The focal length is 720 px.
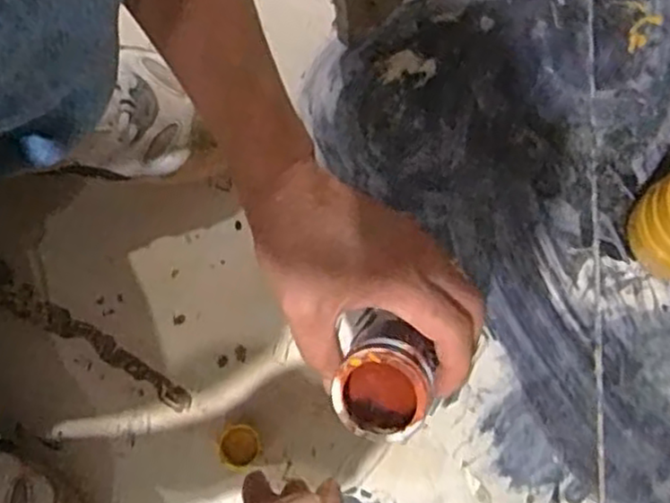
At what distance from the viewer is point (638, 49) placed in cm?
56.1

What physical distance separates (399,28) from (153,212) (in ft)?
0.794

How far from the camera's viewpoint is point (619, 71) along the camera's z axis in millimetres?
559

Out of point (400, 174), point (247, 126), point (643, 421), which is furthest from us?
point (400, 174)

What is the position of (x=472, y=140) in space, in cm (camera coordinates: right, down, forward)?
(10.6, -8.5, 55.4)

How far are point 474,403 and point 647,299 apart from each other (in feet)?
0.482

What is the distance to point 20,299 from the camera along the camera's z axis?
0.545 m

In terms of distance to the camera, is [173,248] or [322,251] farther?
[173,248]

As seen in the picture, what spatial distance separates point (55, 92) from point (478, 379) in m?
0.358

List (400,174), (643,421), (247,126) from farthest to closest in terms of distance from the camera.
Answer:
(400,174) > (643,421) > (247,126)

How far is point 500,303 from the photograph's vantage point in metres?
0.524

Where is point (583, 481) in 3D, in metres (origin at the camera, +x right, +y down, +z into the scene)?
(0.171, 0.158, 0.495)

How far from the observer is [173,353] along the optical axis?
1.740ft

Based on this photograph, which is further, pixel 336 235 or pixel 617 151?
pixel 617 151

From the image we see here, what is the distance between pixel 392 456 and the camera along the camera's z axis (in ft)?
1.654

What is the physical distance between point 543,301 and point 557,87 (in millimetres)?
168

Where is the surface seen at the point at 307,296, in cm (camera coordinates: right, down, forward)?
(-1.5, 2.4, 38.1)

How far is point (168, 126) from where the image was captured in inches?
20.25

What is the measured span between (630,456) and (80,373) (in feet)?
1.302

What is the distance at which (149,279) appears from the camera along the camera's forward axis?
543 millimetres

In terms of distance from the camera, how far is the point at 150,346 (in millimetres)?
533

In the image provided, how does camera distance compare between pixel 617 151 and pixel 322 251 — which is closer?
pixel 322 251

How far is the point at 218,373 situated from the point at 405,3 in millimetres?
326
